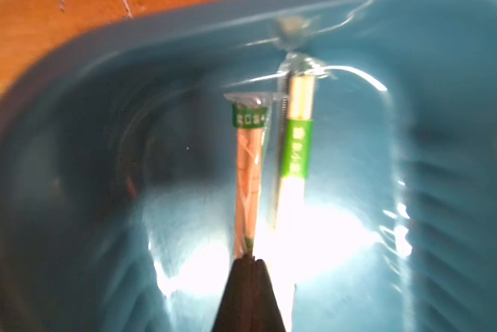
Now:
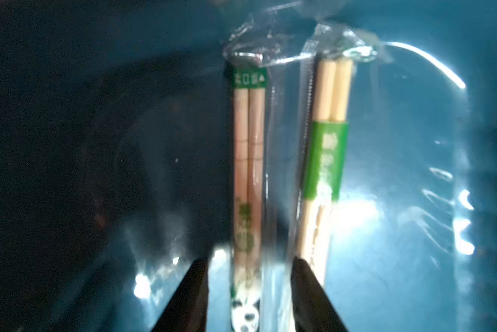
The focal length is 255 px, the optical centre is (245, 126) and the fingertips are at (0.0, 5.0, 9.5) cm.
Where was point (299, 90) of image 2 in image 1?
[277, 98]
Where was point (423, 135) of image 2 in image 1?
[367, 134]
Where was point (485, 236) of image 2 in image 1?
[414, 210]
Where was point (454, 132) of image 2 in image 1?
[388, 131]
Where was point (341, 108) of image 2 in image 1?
[307, 109]
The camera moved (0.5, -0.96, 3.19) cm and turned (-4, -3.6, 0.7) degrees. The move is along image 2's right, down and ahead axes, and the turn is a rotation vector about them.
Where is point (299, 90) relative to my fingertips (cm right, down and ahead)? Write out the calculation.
In image 1: (277, 98)
Lens distortion: small
Without the rotation = (277, 98) rotated by (4, 3.6, -0.7) degrees = (293, 79)
Shift in y = 79 - 90 = -11 px
Pixels from centre = 79 - 126 = -47 px
Depth = (focal length * move down - pixels from centre * move ahead) / shift = (255 * (-0.96) - (-47) * 3.19) / (-11) = (-244.8 - (-149.93)) / (-11) = -94.87 / (-11) = 8.6 cm
Right of the camera = (x - centre x) * depth / focal length = (299 - 245) * 8.6 / 255 = 1.8 cm
Down from the camera = (y - centre y) * depth / focal length = (90 - 126) * 8.6 / 255 = -1.2 cm
From the fingertips = (right, down, depth) - fingertips = (1.8, -1.2, 8.6) - (0.0, 5.0, 9.5) = (1.8, -6.2, -0.9) cm
Between the fingers? no
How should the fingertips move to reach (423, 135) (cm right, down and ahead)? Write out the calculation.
In image 1: (367, 134)
Lens distortion: small
Without the rotation = (367, 134) rotated by (4, 3.6, -0.7) degrees = (387, 115)
Shift in x = 387 - 423 = -36 px
Pixels from centre = 387 - 245 = 142 px
Depth = (focal length * move right - pixels from centre * move ahead) / shift = (255 * 0.5 - 142 * 3.19) / (-36) = (127.5 - 452.98) / (-36) = -325.48 / (-36) = 9.0 cm
Right of the camera = (x - centre x) * depth / focal length = (423 - 245) * 9.0 / 255 = 6.3 cm
Down from the camera = (y - centre y) * depth / focal length = (135 - 126) * 9.0 / 255 = 0.3 cm
From the fingertips = (right, down, depth) - fingertips = (6.3, 0.3, 9.0) - (0.0, 5.0, 9.5) = (6.3, -4.7, -0.5) cm
Between the fingers? no
